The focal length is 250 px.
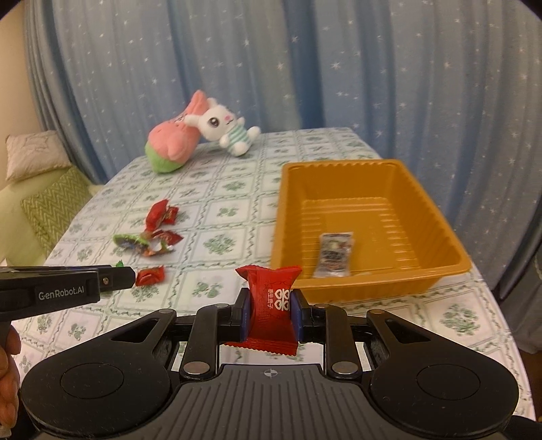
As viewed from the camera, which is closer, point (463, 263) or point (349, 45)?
point (463, 263)

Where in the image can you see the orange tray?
(291, 210)

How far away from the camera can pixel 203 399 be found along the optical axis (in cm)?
4.5

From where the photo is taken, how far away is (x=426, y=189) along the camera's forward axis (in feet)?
2.757

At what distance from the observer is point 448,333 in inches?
8.31

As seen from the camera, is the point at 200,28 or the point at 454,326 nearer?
the point at 454,326

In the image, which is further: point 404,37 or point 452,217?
point 452,217

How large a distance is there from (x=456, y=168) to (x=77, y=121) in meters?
1.867

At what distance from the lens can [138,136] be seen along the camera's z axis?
1.039 metres

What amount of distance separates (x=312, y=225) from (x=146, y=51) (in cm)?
99.9

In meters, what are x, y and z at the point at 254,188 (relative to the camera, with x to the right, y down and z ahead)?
(-0.031, -0.091, 0.497)

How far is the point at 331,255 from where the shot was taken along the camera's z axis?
0.305 metres

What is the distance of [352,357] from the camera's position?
0.200 ft

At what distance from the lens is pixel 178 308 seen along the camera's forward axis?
299 mm

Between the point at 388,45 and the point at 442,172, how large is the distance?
492 millimetres

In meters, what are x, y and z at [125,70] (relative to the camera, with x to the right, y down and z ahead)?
(-0.644, -0.730, 0.816)

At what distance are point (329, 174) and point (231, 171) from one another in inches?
10.16

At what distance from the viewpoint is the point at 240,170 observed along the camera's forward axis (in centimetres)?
57.5

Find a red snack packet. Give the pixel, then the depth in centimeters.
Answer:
(271, 304), 12.5 centimeters
